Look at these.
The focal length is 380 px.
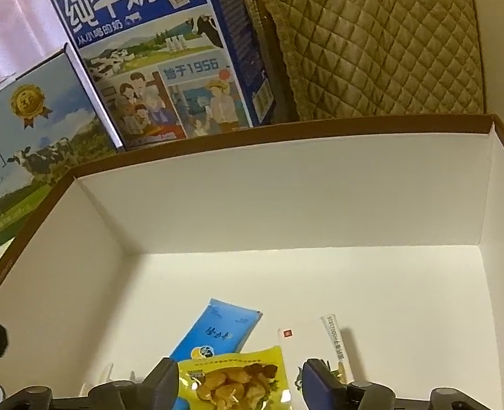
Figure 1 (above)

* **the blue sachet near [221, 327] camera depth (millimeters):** 283
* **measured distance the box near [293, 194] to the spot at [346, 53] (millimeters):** 381
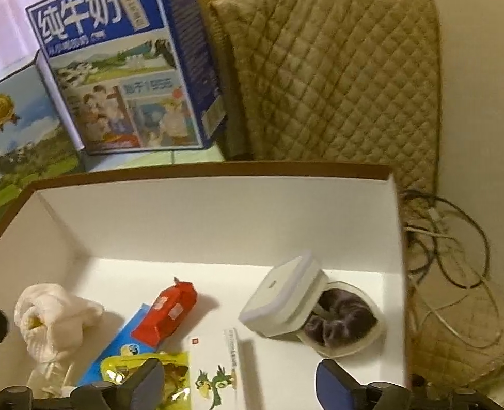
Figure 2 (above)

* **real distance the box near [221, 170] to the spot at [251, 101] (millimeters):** 351
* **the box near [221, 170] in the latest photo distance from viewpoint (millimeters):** 301
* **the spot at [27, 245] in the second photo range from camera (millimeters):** 343
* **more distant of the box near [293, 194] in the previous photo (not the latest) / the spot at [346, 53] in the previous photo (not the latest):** spot at [346, 53] in the previous photo (not the latest)
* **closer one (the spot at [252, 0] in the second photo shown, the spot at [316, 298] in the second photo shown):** spot at [316, 298] in the second photo shown
